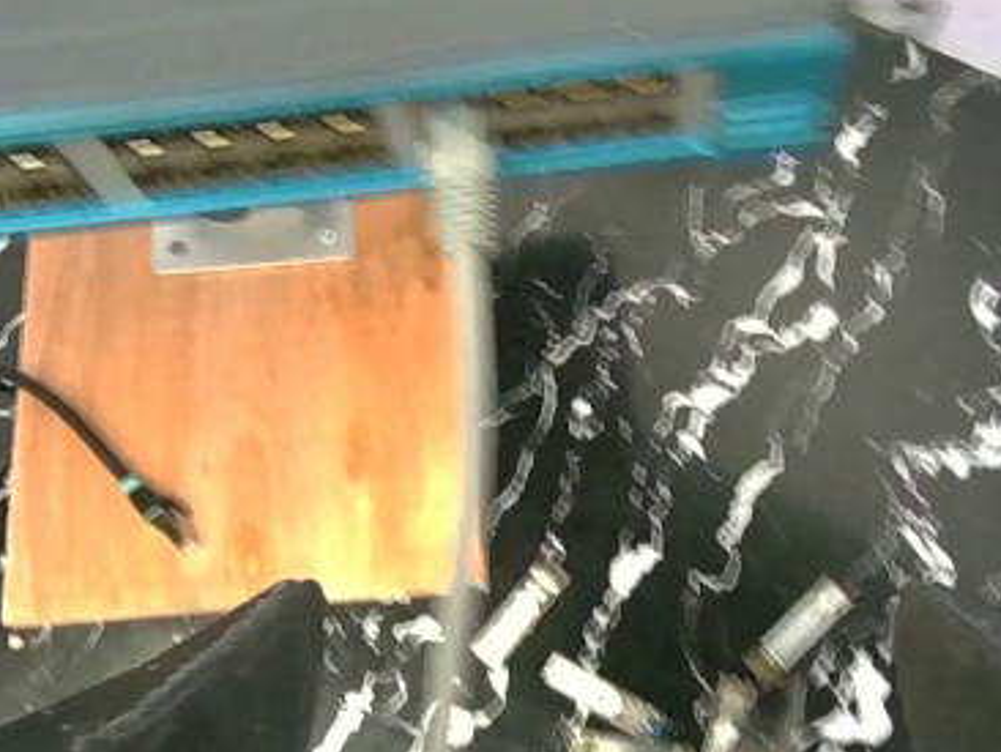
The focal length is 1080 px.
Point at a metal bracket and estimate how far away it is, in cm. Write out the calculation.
Pixel: (285, 233)
Opposite edges: (151, 248), (355, 229)
Size in pixels = sqrt((355 - 151)^2 + (248 - 229)^2) = 205 px
True size: about 10.3 cm
Depth = focal length * true size / size in pixels = 1080 * 10.3 / 205 = 54.3 cm
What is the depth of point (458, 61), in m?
0.21
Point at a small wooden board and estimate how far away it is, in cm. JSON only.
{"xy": [285, 397], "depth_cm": 52.0}
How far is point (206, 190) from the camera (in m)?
0.24
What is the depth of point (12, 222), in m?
0.25
